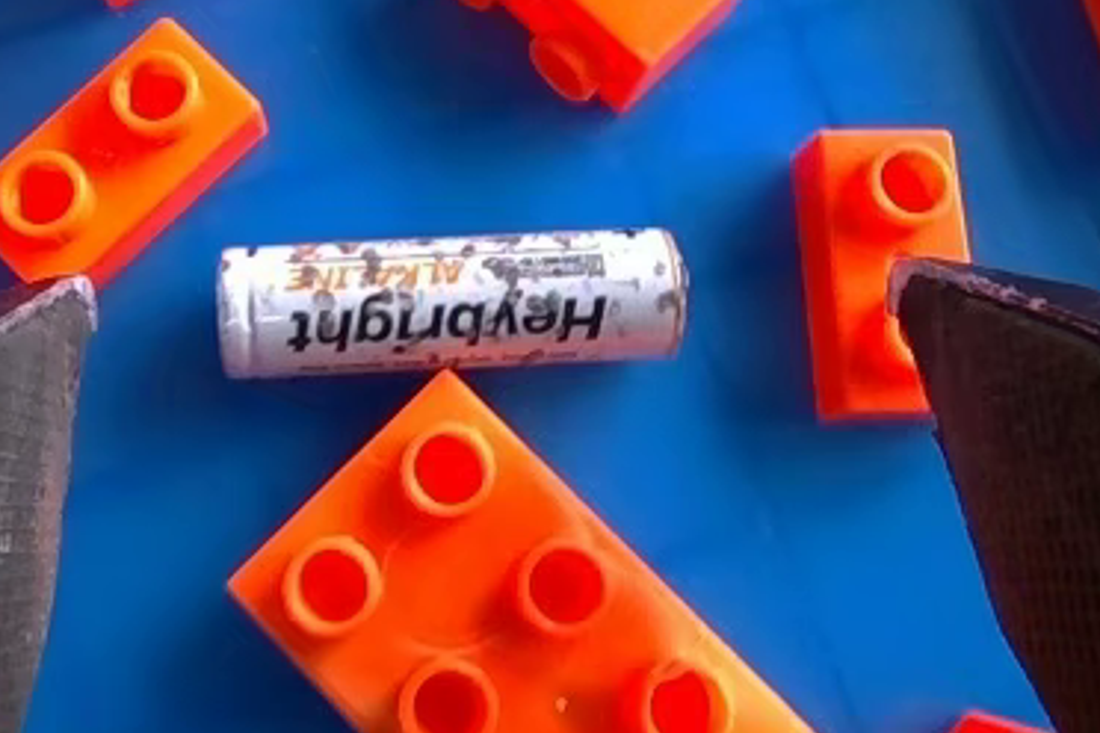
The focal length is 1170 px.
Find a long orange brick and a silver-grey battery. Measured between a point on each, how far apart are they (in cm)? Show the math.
Long orange brick: pixel (560, 669), depth ≈ 11.2 cm
Silver-grey battery: pixel (447, 302), depth ≈ 12.0 cm
Offset across the image ≈ 3.6 cm
Depth offset = 12.0 - 11.2 = 0.8 cm
Distance = sqrt(offset across the image^2 + depth offset^2) = sqrt(3.6^2 + 0.8^2) = 3.7 cm
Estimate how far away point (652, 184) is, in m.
0.140
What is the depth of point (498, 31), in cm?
14.5
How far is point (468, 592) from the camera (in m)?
0.113
